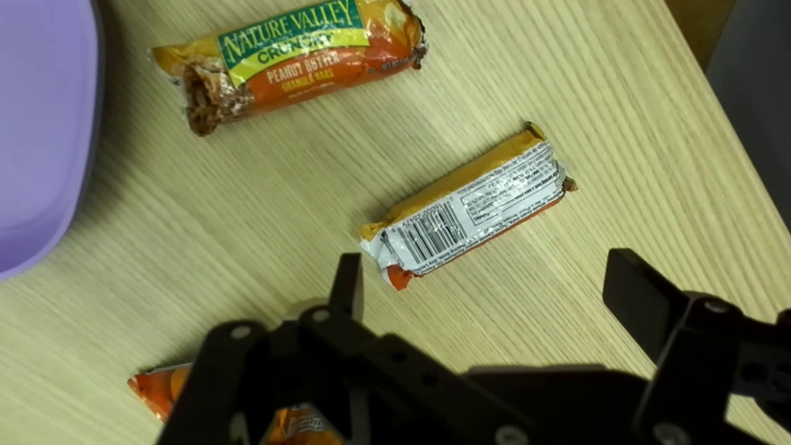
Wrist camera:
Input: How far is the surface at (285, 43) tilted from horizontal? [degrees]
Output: 9
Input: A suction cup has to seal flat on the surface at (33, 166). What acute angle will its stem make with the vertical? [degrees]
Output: 1
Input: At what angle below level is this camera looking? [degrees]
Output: 71
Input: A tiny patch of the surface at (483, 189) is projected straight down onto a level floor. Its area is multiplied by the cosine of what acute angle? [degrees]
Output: 16
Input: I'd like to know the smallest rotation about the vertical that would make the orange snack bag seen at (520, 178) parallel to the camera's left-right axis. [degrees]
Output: 30
